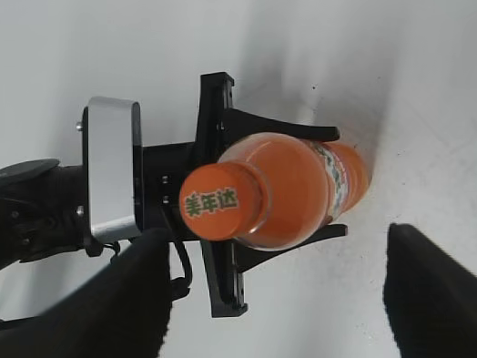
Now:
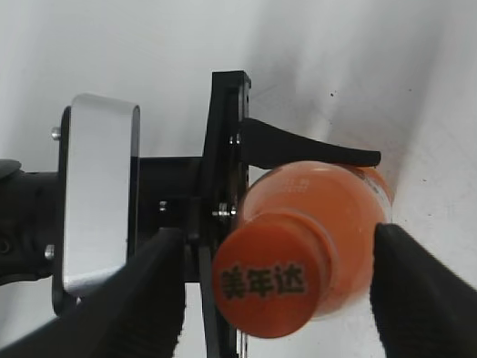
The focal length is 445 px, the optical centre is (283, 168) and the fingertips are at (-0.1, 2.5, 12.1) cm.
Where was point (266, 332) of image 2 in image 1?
[214, 233]
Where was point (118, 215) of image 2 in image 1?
[125, 179]
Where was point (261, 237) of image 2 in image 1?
[209, 173]
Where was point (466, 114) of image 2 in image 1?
[430, 93]
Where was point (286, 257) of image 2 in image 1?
[224, 185]
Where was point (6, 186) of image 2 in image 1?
[48, 177]
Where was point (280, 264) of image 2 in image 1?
[220, 189]
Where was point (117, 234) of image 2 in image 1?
[126, 193]
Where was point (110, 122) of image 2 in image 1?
[115, 115]
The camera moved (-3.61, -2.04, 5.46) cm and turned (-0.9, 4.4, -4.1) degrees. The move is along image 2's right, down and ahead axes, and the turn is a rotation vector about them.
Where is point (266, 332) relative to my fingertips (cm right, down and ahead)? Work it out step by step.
Match in image 1: (214, 233)
Lens distortion: small
Without the rotation = (214, 233) rotated by (0.9, -4.4, 4.1) degrees = (174, 220)
Parallax in y = 220 - 332 = -112 px
Pixels from centre = 220 - 168 = 52 px
Depth = (focal length * move down - pixels from centre * move ahead) / parallax = (445 * (-2.04) - 52 * 5.46) / (-112) = (-907.8 - 283.92) / (-112) = -1191.72 / (-112) = 10.6 cm
Right of the camera = (x - centre x) * depth / focal length = (266 - 283) * 10.6 / 445 = -0.4 cm
Down from the camera = (y - centre y) * depth / focal length = (332 - 168) * 10.6 / 445 = 3.9 cm
From the fingertips = (right, down, depth) - fingertips = (-0.4, 3.9, 10.6) - (-0.1, 2.5, 12.1) = (-0.3, 1.4, -1.5) cm
Between the fingers? yes
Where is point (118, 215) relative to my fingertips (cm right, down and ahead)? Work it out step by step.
Match in image 1: (125, 179)
Lens distortion: small
Without the rotation = (125, 179) rotated by (0.9, -4.4, 4.1) degrees = (85, 159)
Parallax in y = 159 - 215 = -56 px
Pixels from centre = 159 - 168 = -9 px
Depth = (focal length * move down - pixels from centre * move ahead) / parallax = (445 * (-2.04) - (-9) * 5.46) / (-56) = (-907.8 - (-49.14)) / (-56) = -858.66 / (-56) = 15.3 cm
Right of the camera = (x - centre x) * depth / focal length = (118 - 283) * 15.3 / 445 = -5.7 cm
Down from the camera = (y - centre y) * depth / focal length = (215 - 168) * 15.3 / 445 = 1.6 cm
From the fingertips = (right, down, depth) - fingertips = (-5.7, 1.6, 15.3) - (-0.1, 2.5, 12.1) = (-5.6, -0.9, 3.2) cm
Between the fingers? no
